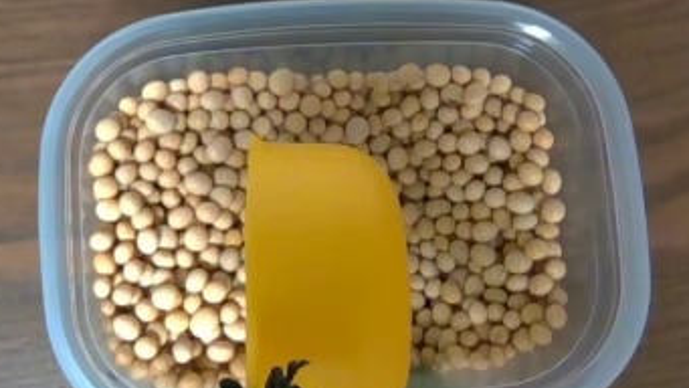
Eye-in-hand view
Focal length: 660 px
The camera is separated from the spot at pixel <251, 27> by 0.180 m.
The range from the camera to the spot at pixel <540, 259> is 0.203 m.
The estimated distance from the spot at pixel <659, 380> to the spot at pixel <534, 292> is 0.095 m.
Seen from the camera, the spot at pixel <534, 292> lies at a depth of 0.202 m.
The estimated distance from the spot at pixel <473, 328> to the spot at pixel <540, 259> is 0.028 m.
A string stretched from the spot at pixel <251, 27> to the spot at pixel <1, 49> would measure 0.116 m.
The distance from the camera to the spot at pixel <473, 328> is 0.206 m.
